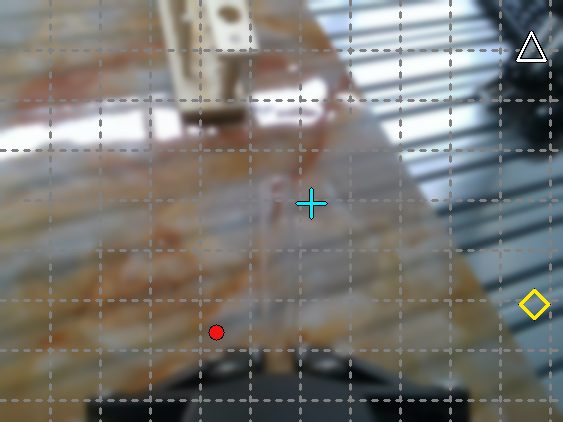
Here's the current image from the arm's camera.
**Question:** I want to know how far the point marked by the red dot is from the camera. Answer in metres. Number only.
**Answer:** 0.406

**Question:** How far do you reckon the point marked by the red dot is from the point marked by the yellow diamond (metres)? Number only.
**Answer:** 0.281

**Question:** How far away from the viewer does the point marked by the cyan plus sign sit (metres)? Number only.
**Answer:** 0.479

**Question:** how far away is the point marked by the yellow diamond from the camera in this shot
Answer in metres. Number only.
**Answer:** 0.469

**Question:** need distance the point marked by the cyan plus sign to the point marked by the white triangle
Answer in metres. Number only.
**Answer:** 0.294

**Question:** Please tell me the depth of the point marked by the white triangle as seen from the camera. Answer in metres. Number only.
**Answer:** 0.549

